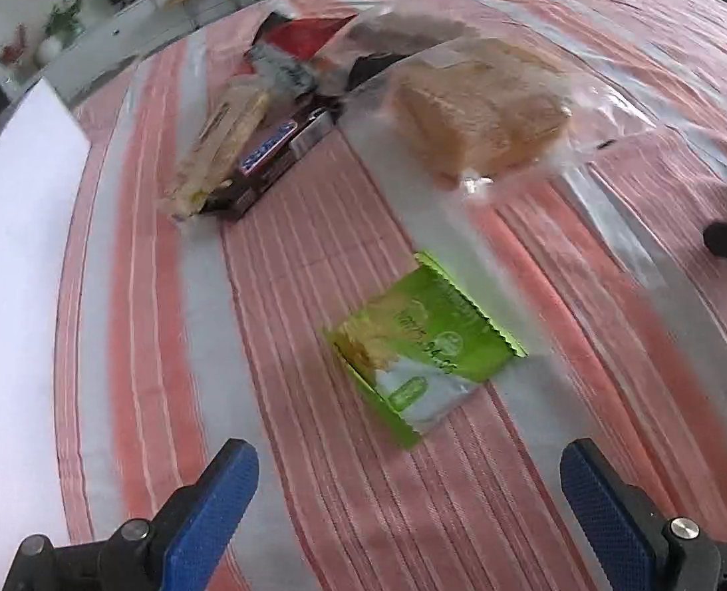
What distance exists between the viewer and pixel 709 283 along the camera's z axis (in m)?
0.141

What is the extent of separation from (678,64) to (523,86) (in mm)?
238

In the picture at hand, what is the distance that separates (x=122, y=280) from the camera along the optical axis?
0.229m

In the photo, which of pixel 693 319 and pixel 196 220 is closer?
pixel 693 319

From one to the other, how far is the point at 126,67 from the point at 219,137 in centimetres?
248.8

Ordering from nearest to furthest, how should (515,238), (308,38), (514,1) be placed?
1. (515,238)
2. (308,38)
3. (514,1)

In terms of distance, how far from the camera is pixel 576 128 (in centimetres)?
20.8

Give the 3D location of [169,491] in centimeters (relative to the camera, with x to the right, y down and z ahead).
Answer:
(-8.8, 8.3, 15.1)

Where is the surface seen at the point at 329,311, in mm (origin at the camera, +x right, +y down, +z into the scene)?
(-15, 7, 180)

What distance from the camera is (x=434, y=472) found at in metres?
0.133

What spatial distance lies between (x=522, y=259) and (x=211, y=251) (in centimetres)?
16.2

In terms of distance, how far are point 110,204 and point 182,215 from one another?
0.341ft

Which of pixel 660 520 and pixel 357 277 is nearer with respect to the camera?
pixel 660 520

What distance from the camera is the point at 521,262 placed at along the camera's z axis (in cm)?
16.8

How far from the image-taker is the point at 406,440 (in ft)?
0.464

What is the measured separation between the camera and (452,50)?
0.194 m

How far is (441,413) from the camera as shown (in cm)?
14.1
